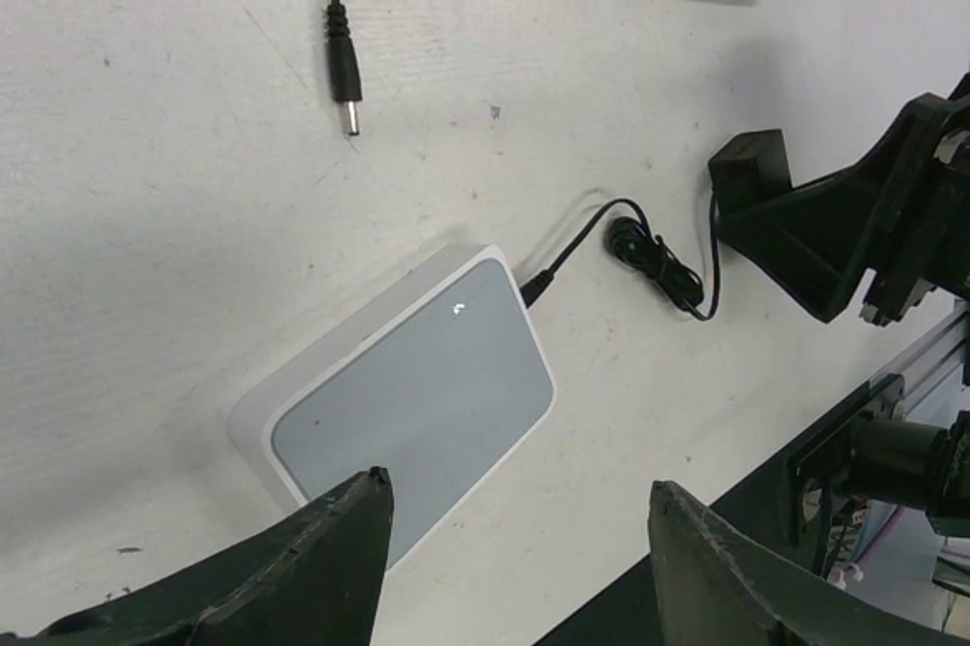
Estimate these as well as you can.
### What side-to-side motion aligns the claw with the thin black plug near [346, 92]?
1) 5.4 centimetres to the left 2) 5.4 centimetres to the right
1

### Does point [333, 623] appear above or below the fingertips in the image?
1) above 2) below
2

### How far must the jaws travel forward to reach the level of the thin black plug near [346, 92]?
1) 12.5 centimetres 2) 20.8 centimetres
1

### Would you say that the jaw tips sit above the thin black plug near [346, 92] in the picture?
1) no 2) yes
1

